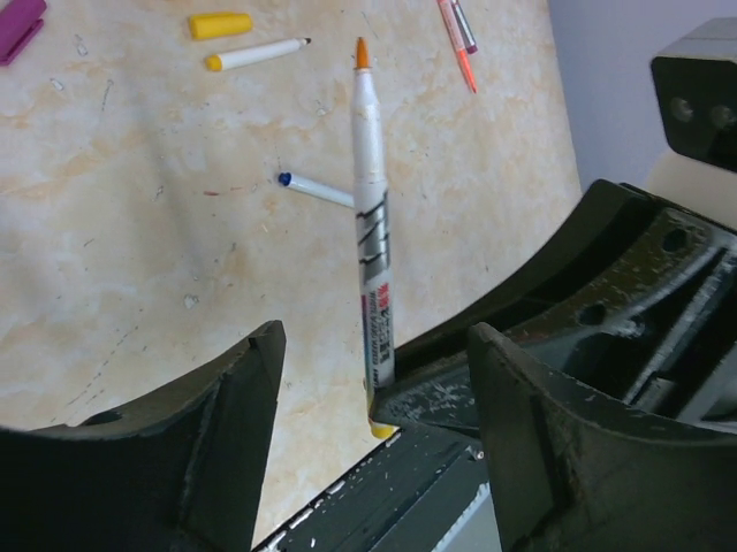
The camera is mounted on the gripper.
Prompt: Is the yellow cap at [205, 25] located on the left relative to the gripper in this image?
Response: yes

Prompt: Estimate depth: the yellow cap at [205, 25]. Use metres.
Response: 0.269

